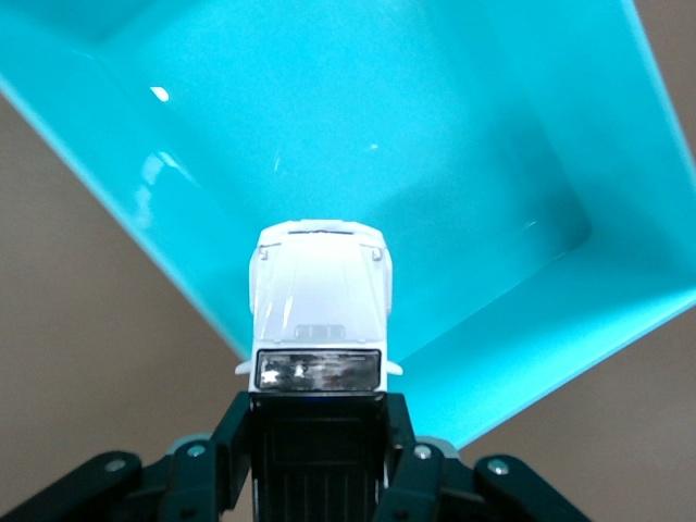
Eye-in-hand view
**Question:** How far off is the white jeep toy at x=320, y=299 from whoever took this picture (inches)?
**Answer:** 5.7 in.

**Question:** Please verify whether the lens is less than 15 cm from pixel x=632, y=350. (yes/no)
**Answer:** No.

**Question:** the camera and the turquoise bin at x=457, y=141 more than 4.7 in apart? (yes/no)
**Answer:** Yes.

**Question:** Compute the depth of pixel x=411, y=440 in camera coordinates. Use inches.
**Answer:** 4.9 in.

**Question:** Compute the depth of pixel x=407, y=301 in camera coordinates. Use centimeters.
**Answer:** 32.5 cm.

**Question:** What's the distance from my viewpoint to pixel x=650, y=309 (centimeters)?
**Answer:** 24.7 cm.

